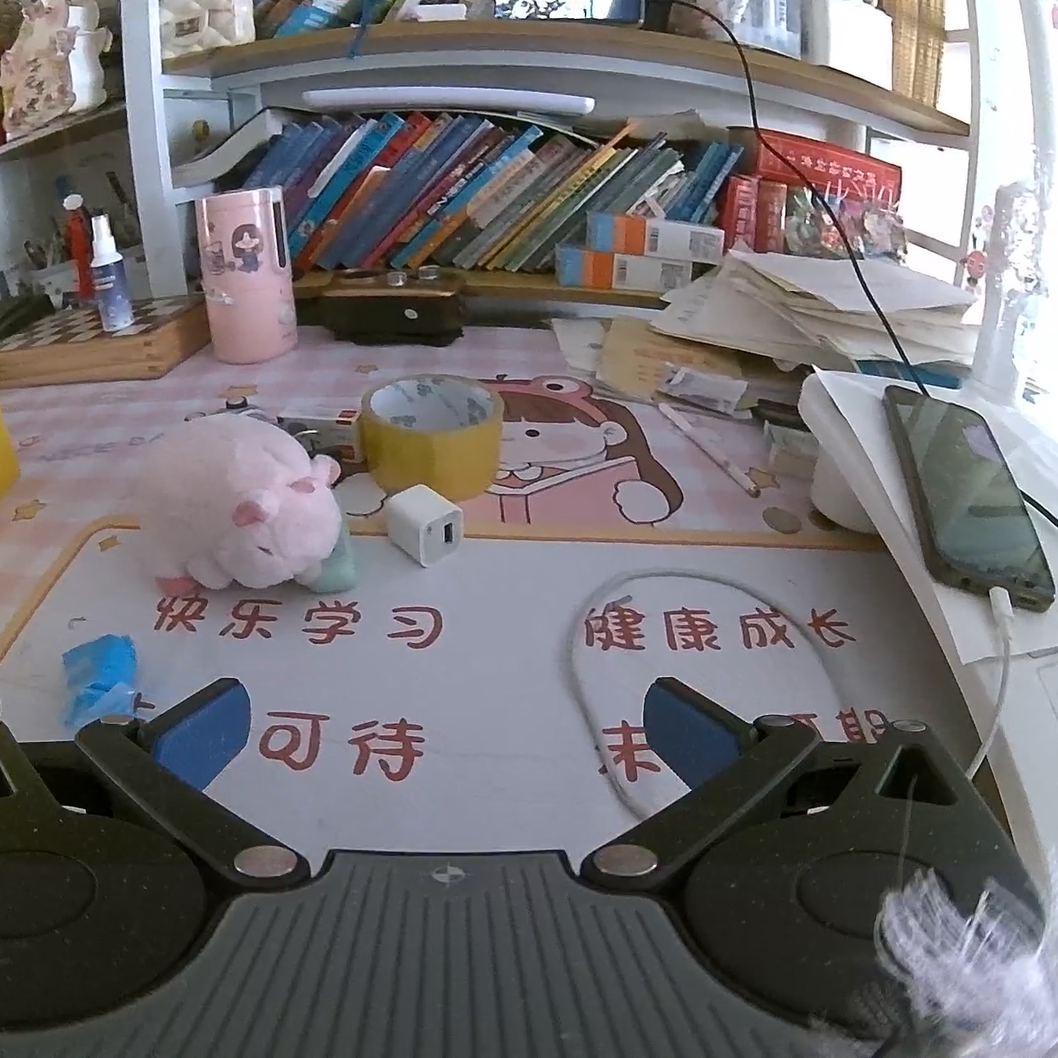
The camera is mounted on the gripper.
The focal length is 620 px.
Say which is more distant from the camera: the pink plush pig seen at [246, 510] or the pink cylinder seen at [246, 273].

the pink cylinder

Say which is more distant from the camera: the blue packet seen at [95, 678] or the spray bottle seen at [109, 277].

the spray bottle

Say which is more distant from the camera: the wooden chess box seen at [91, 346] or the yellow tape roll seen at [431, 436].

the wooden chess box

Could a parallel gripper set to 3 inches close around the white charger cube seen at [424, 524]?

yes

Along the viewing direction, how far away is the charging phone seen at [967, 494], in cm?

21.4 centimeters

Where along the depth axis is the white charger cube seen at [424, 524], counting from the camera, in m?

0.281 meters

